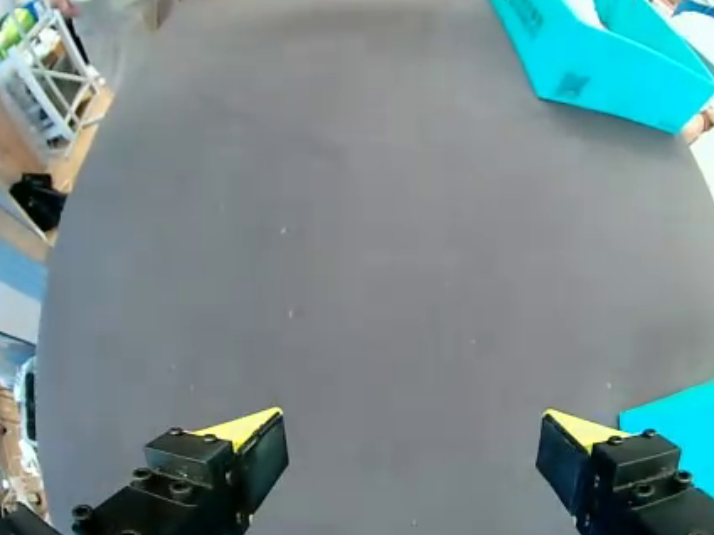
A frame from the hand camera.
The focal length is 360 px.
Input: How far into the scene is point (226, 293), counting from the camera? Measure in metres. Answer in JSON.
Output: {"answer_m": 0.309}
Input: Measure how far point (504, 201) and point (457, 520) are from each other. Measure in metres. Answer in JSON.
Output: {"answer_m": 0.311}
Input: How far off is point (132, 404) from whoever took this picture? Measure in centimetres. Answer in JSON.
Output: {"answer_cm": 27.2}
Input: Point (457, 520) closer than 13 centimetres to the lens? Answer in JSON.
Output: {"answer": false}
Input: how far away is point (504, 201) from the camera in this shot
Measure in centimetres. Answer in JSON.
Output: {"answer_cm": 33.9}
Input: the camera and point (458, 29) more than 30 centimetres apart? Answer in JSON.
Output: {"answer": true}
